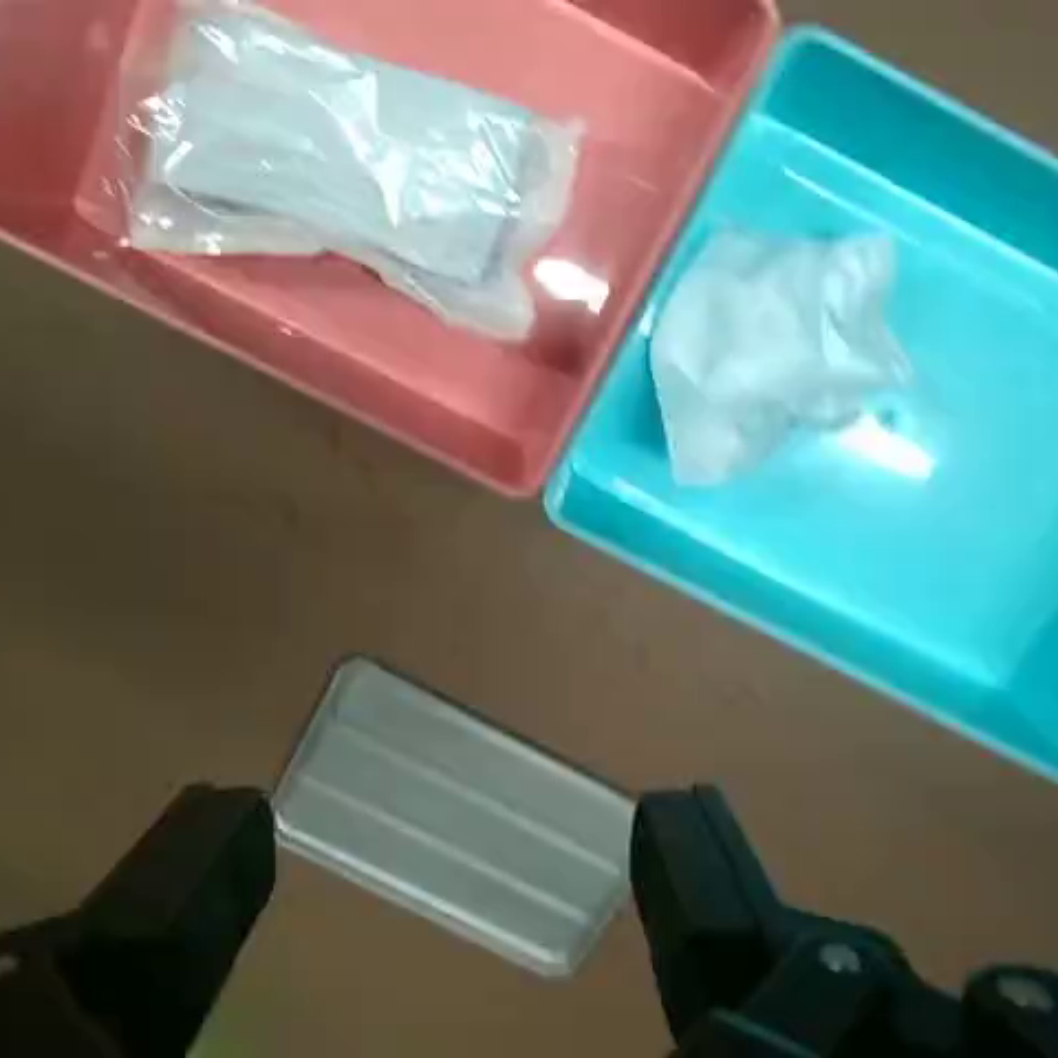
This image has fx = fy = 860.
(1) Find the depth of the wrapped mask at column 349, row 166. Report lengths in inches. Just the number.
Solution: 18
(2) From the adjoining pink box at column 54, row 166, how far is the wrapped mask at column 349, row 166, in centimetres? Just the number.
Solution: 15
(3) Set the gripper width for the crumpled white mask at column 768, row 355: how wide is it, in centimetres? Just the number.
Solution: 12
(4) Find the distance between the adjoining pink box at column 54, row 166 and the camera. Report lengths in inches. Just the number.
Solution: 17
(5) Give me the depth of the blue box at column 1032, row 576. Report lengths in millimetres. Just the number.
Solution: 477
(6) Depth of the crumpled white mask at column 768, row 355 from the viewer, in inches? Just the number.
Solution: 17
